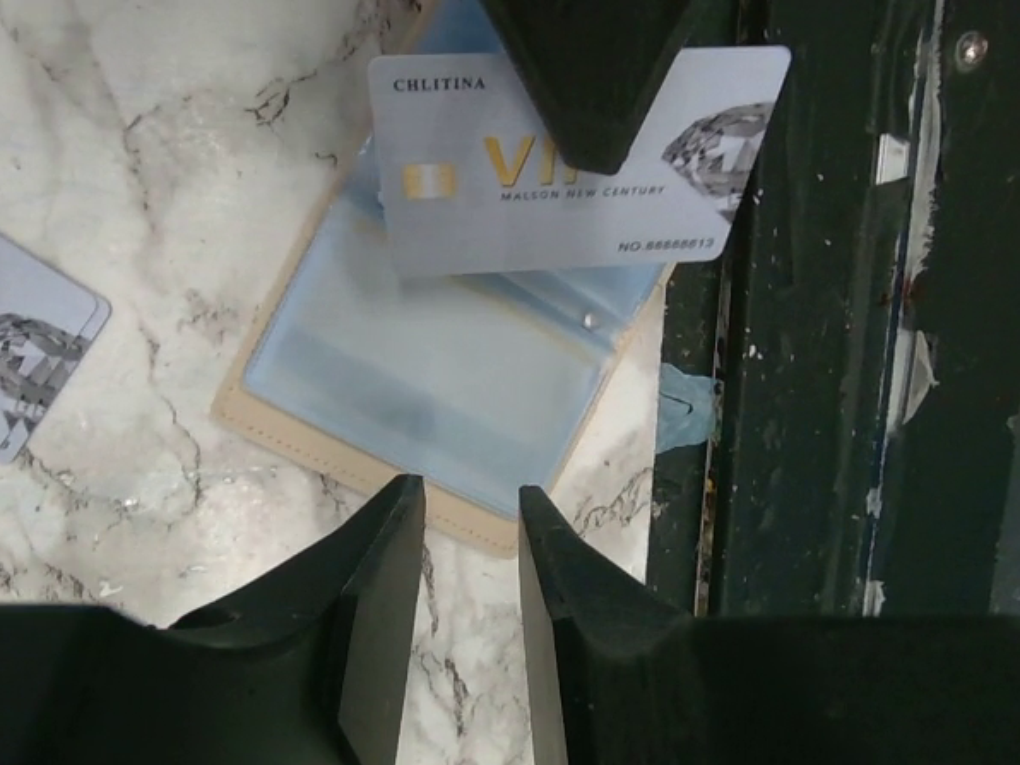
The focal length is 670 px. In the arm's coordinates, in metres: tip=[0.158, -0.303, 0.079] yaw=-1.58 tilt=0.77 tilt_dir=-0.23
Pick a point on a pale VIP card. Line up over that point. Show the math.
Pale VIP card: pixel (480, 192)
Spot straight below the gripper: (433, 456)
Offset right in the image: about 0.005 m
Offset up in the image: about 0.069 m
Image right, in the arm's axes = (cos(yaw), sin(yaw)) = (cos(-1.58), sin(-1.58)) = (-0.009, -1.000)
Image up, in the arm's axes = (-sin(yaw), cos(yaw)) = (1.000, -0.009)
Move = offset right * image right + offset up * image up = 0.005 * (-0.009, -1.000) + 0.069 * (1.000, -0.009) = (0.069, -0.006) m
Goal = tip + move = (0.158, -0.303) + (0.069, -0.006) = (0.227, -0.309) m
Distance to move = sqrt(0.069^2 + (-0.006)^2) = 0.069 m
Lined up before moving (within 0.02 m)? 0.069 >= 0.02, so no
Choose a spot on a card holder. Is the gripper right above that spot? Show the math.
Card holder: pixel (373, 375)
Spot straight below the gripper: (433, 456)
Offset right in the image: about -0.017 m
Offset up in the image: about 0.026 m
Image right, in the arm's axes = (cos(yaw), sin(yaw)) = (cos(-1.58), sin(-1.58)) = (-0.009, -1.000)
Image up, in the arm's axes = (-sin(yaw), cos(yaw)) = (1.000, -0.009)
Move = offset right * image right + offset up * image up = -0.017 * (-0.009, -1.000) + 0.026 * (1.000, -0.009) = (0.026, 0.017) m
Goal = tip + move = (0.158, -0.303) + (0.026, 0.017) = (0.184, -0.286) m
Distance to move = sqrt(0.026^2 + 0.017^2) = 0.031 m
Lined up (within 0.02 m)? 0.031 >= 0.02, so no
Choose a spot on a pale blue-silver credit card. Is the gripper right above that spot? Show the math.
Pale blue-silver credit card: pixel (23, 324)
Spot straight below the gripper: (433, 456)
Offset right in the image: about -0.110 m
Offset up in the image: about 0.041 m
Image right, in the arm's axes = (cos(yaw), sin(yaw)) = (cos(-1.58), sin(-1.58)) = (-0.009, -1.000)
Image up, in the arm's axes = (-sin(yaw), cos(yaw)) = (1.000, -0.009)
Move = offset right * image right + offset up * image up = -0.110 * (-0.009, -1.000) + 0.041 * (1.000, -0.009) = (0.042, 0.110) m
Goal = tip + move = (0.158, -0.303) + (0.042, 0.110) = (0.200, -0.193) m
Distance to move = sqrt(0.042^2 + 0.110^2) = 0.118 m
Lined up (within 0.02 m)? 0.118 >= 0.02, so no
